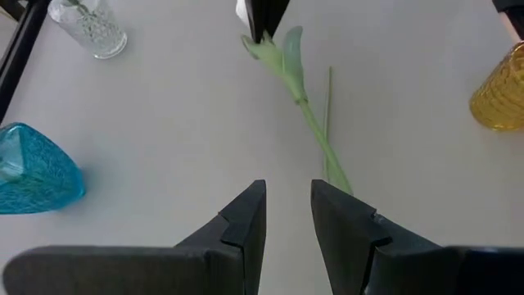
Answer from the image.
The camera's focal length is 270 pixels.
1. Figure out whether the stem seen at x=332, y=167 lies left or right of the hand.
Right, I think.
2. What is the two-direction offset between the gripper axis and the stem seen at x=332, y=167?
Go 65 millimetres right and 64 millimetres down.
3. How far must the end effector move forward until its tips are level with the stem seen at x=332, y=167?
That'd be 175 millimetres.
